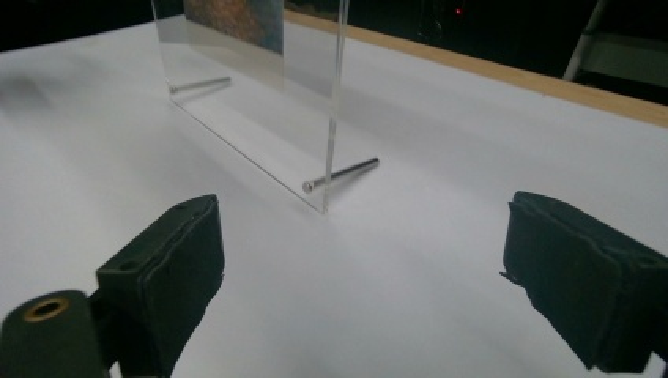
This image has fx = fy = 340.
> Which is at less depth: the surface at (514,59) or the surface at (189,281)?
the surface at (189,281)
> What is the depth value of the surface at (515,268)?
approximately 9.2 cm
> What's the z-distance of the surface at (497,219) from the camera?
approximately 22.3 cm
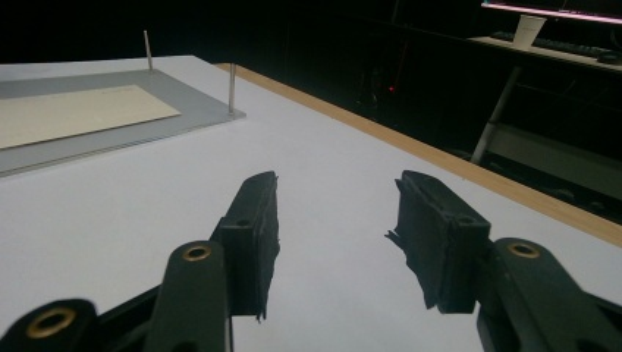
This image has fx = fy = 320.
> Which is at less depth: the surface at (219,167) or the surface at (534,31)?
the surface at (219,167)
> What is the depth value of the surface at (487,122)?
approximately 161.3 cm
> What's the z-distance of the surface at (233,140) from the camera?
approximately 37.0 cm
